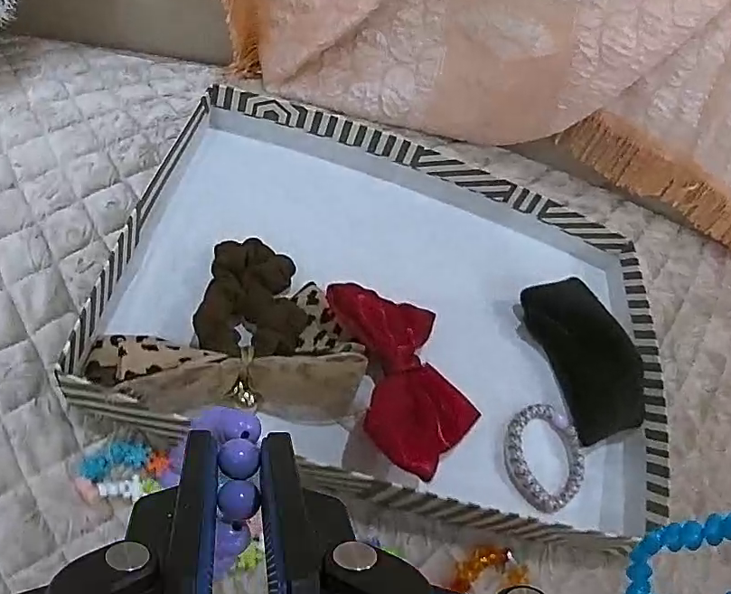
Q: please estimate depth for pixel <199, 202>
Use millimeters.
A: I'd estimate 324 mm.
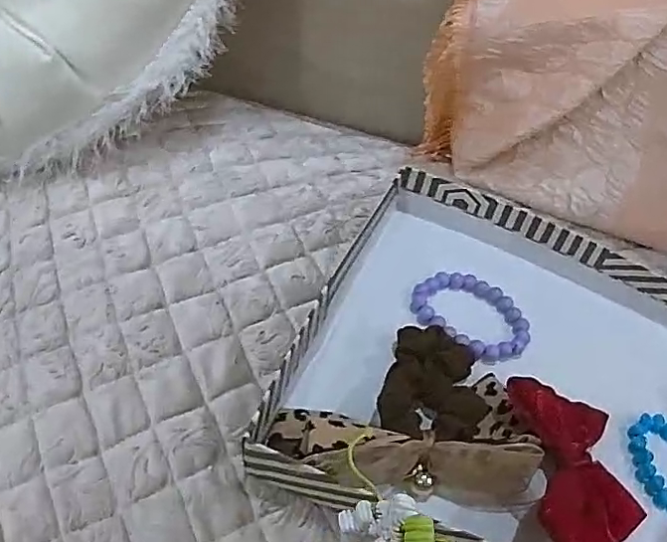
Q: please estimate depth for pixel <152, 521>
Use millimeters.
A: I'd estimate 261 mm.
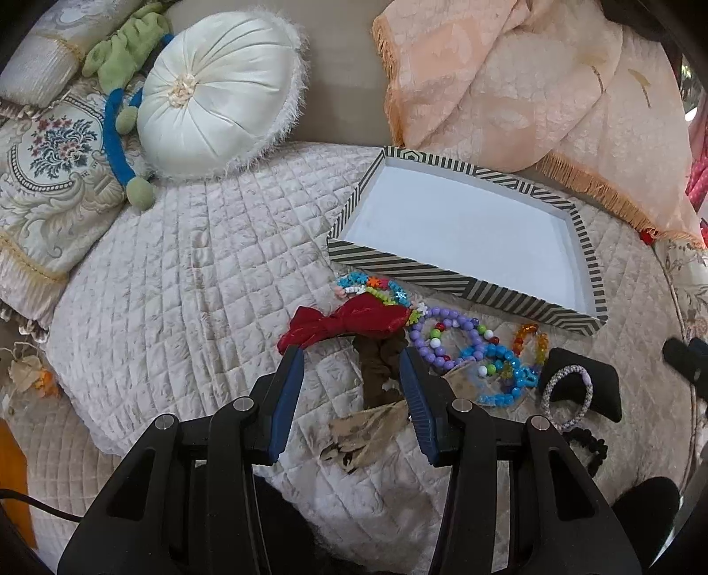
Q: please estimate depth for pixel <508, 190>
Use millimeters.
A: I'd estimate 357 mm.
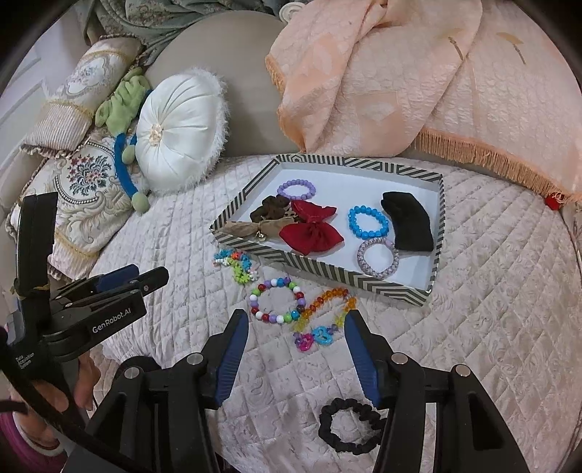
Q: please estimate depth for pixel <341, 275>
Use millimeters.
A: I'd estimate 251 mm.
